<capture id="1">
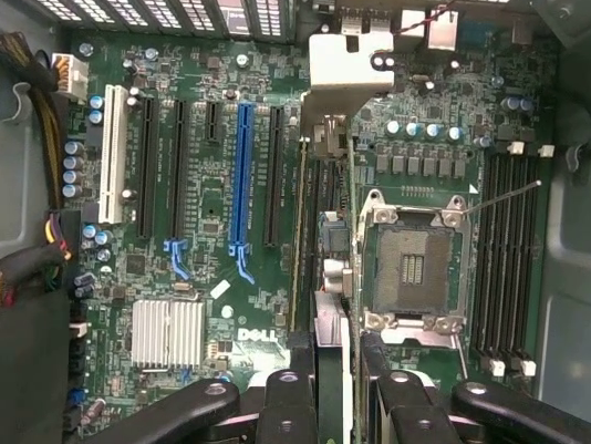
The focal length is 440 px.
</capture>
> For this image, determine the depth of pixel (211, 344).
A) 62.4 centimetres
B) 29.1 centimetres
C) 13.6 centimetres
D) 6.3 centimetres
B) 29.1 centimetres
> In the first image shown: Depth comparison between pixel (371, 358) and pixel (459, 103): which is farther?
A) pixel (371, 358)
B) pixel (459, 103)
B) pixel (459, 103)
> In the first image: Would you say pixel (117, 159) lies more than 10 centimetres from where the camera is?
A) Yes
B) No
A) Yes
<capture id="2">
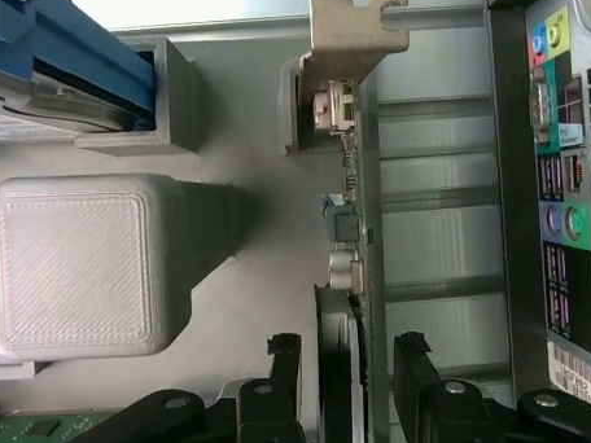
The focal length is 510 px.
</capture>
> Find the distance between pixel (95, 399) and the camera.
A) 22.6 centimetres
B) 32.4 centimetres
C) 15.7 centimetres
A) 22.6 centimetres
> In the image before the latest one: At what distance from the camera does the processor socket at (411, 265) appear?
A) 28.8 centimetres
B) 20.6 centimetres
A) 28.8 centimetres
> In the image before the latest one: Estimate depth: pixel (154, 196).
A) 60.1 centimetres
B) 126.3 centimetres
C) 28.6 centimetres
C) 28.6 centimetres
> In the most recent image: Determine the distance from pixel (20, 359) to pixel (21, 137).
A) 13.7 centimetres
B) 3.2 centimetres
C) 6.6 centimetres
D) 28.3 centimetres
A) 13.7 centimetres
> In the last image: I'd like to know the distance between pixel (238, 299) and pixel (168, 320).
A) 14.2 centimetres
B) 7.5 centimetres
A) 14.2 centimetres
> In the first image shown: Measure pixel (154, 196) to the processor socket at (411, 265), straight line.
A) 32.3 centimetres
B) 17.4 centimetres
B) 17.4 centimetres
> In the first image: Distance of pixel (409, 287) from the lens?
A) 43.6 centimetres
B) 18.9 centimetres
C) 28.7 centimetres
C) 28.7 centimetres
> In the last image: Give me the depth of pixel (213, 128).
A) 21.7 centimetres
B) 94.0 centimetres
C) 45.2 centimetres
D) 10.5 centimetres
A) 21.7 centimetres
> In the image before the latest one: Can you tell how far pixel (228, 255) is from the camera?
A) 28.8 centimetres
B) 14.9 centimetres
A) 28.8 centimetres
